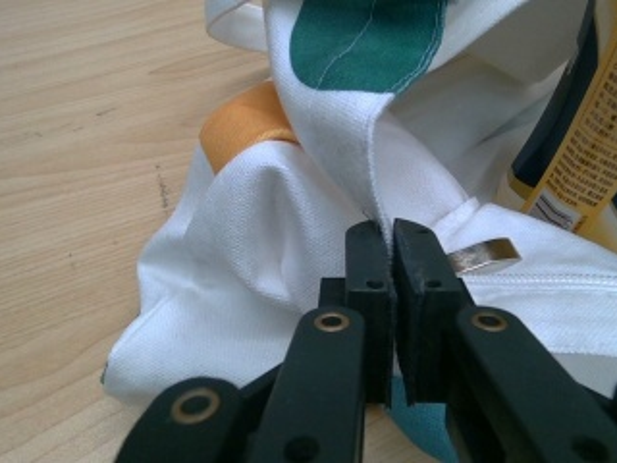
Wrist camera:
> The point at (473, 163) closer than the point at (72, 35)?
Yes.
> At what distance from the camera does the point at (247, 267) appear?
Around 12 cm.
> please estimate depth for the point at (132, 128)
Around 23 cm.
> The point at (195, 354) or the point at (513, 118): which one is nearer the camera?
The point at (195, 354).
